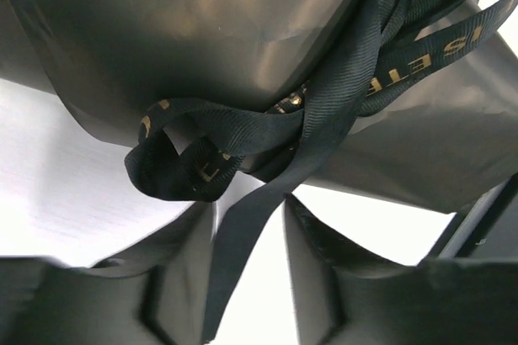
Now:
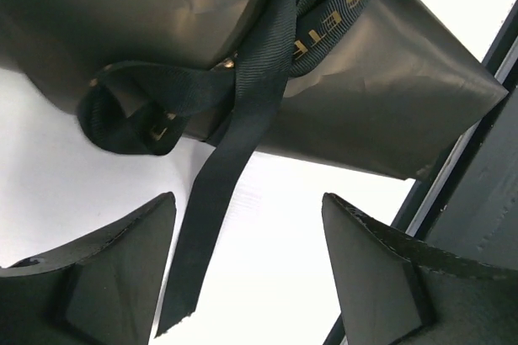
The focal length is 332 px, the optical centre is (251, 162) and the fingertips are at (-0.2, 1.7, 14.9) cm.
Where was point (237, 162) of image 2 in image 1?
[280, 194]
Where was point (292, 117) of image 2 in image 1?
[349, 153]
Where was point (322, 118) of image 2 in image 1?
[380, 155]
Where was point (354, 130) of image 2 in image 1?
[410, 166]
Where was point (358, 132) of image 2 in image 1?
[413, 168]
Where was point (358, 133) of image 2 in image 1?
[413, 169]
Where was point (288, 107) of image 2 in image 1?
[348, 143]
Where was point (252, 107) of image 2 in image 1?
[315, 148]
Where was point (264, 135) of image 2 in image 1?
[314, 171]
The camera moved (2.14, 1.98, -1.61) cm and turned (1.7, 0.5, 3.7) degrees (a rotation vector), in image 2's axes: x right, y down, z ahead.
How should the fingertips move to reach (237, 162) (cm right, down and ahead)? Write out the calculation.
Match in image 1: (280, 194)
Lens distortion: small
Corrected for the turn = (280, 194) rotated by (-1.7, -0.5, -3.7) degrees = (280, 202)
Disparity in x = 280 − 237 = 43 px
Pixels from centre = 280 − 251 = 29 px
Depth = (focal length × move right − pixels from centre × move ahead) ÷ disparity = (332 × 2.14 − 29 × (-1.61)) ÷ 43 = (710.48 − (-46.69)) ÷ 43 = 757.17 ÷ 43 = 17.6 cm
Right of the camera = (x − centre x) × depth ÷ focal length = (237 − 251) × 17.6 ÷ 332 = -0.7 cm
Down from the camera = (y − centre y) × depth ÷ focal length = (162 − 162) × 17.6 ÷ 332 = 0.0 cm
Offset = (right, down, depth) − fingertips = (-0.7, 0.0, 17.6) − (-0.2, 1.7, 14.9) = (-0.5, -1.7, 2.7) cm
Between the fingers? no
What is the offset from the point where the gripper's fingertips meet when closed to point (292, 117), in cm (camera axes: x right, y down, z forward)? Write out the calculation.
Match in image 1: (349, 153)
Lens distortion: small
Corrected for the turn = (349, 153) rotated by (-1.7, -0.5, -3.7) degrees = (345, 157)
Disparity in x = 345 − 292 = 53 px
Pixels from centre = 345 − 251 = 94 px
Depth = (focal length × move right − pixels from centre × move ahead) ÷ disparity = (332 × 2.14 − 94 × (-1.61)) ÷ 53 = (710.48 − (-151.34)) ÷ 53 = 861.82 ÷ 53 = 16.3 cm
Right of the camera = (x − centre x) × depth ÷ focal length = (292 − 251) × 16.3 ÷ 332 = 2.0 cm
Down from the camera = (y − centre y) × depth ÷ focal length = (117 − 162) × 16.3 ÷ 332 = -2.2 cm
Offset = (right, down, depth) − fingertips = (2.0, -2.2, 16.3) − (-0.2, 1.7, 14.9) = (2.2, -3.9, 1.4) cm
Between the fingers? no
